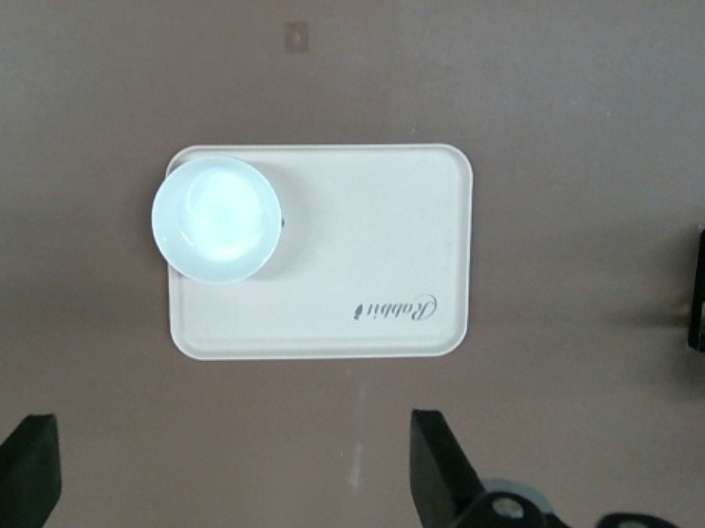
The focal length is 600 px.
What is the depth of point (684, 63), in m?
0.593
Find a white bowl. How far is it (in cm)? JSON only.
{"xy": [217, 218], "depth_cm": 58.5}
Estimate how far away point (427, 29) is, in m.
0.584
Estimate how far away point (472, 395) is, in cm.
63.1
